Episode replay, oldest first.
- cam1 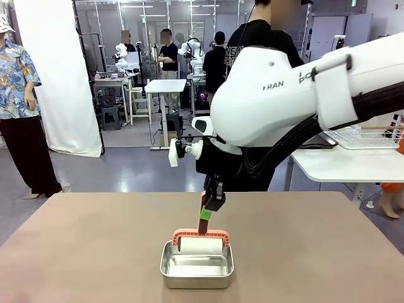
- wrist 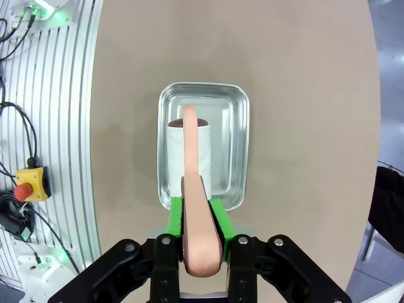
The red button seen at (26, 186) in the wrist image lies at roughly 407 millimetres from the camera.
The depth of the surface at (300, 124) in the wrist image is 387 millimetres.
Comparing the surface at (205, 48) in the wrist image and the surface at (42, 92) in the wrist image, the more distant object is the surface at (42, 92) in the wrist image.
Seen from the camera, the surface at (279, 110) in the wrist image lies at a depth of 379 millimetres.
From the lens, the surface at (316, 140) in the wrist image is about 394 millimetres away.
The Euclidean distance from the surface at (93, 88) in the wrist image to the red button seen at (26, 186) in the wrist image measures 292 millimetres.
